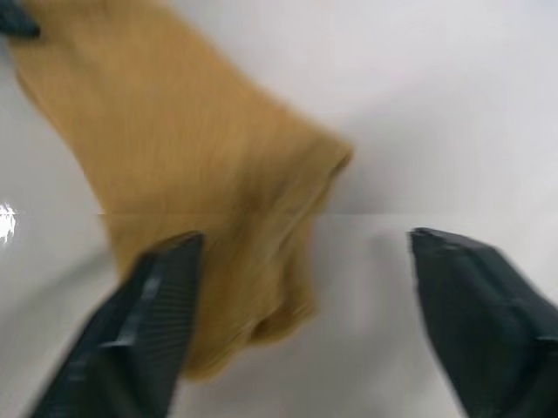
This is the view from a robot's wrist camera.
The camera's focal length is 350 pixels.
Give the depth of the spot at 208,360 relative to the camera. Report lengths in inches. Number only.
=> 3.4
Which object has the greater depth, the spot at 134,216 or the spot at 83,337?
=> spot at 134,216
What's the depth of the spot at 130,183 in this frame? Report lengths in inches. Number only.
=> 4.8
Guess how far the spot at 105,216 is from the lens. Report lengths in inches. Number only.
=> 4.8
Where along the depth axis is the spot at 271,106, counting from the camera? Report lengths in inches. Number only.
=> 5.3
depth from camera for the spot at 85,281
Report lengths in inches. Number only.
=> 4.6
